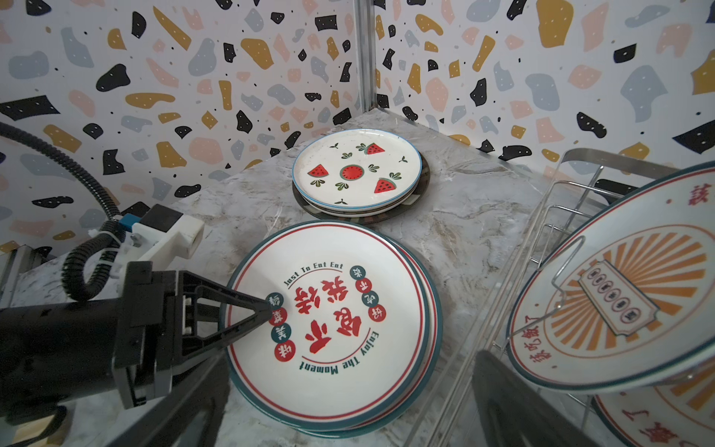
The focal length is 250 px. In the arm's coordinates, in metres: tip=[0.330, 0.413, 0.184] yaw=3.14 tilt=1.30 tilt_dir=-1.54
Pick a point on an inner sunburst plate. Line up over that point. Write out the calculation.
Inner sunburst plate: pixel (631, 328)
Spot straight below the gripper: (367, 436)
Error right in the picture ≈ 0.159 m
Error up in the picture ≈ 0.030 m
Picture right, in the arm's axes = (cos(yaw), sin(yaw)) = (cos(3.14), sin(3.14)) = (-1.000, 0.002)
Picture up, in the arm's axes = (-sin(yaw), cos(yaw)) = (-0.002, -1.000)
Move = error right × picture right + error up × picture up = 0.159 × (-1.000, 0.002) + 0.030 × (-0.002, -1.000) = (-0.159, -0.030) m
Target = tip + move = (0.330, 0.413) + (-0.159, -0.030) = (0.171, 0.383) m
Length of the move = √((-0.159)² + (-0.030)²) = 0.162 m
Already lined up (within 0.02 m)? 0.162 ≥ 0.02, so no
